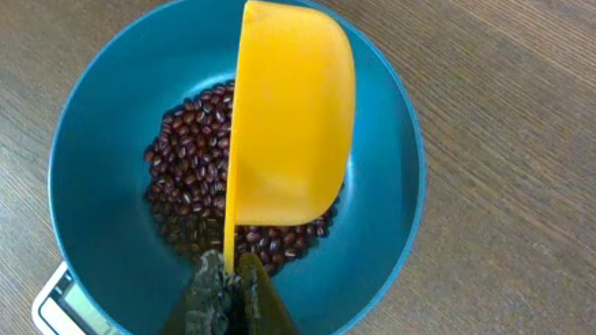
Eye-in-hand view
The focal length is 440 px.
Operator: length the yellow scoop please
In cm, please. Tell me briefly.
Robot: It's 5.4 centimeters long.
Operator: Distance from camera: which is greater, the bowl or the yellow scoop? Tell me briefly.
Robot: My answer is the bowl.
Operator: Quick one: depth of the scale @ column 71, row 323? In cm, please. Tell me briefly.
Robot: Somewhere near 27.1 centimeters.
